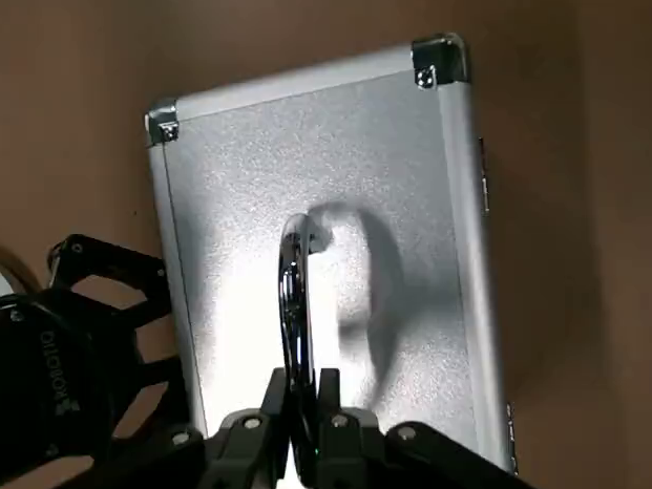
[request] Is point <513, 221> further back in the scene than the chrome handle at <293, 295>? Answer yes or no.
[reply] Yes.
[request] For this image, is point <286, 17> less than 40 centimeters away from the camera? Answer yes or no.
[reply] Yes.
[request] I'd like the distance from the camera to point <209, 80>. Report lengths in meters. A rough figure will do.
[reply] About 0.36 meters.
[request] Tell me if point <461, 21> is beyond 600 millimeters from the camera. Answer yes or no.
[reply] No.
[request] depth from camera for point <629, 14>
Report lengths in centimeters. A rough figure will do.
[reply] It's about 27 centimeters away.
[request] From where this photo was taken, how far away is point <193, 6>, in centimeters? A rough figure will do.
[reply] Looks like 36 centimeters.
